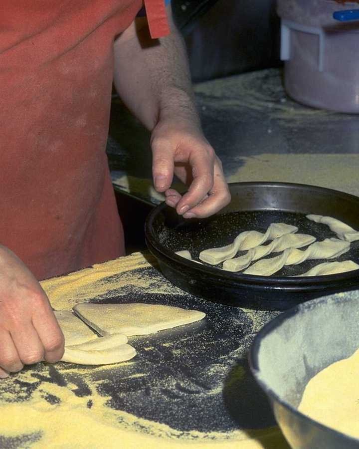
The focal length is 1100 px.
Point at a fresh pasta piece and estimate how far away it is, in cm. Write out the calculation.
Location: (299, 256)
Edge pixels: (243, 272), (349, 242)
Apparent size = sqrt((349 - 243)^2 + (272 - 242)^2) = 110 px
Physical size ≈ 15.4 cm
Distance = focal length * physical size / apparent size = 1100 * 15.4 / 110 = 154.0 cm
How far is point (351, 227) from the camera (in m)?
1.605
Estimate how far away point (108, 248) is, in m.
1.896
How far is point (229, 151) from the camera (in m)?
2.126
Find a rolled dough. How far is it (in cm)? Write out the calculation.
Location: (134, 318)
Edge pixels: (75, 313), (205, 316)
Apparent size = sqrt((205 - 75)^2 + (316 - 313)^2) = 130 px
Physical size ≈ 16.5 cm
Distance = focal length * physical size / apparent size = 1100 * 16.5 / 130 = 139.6 cm
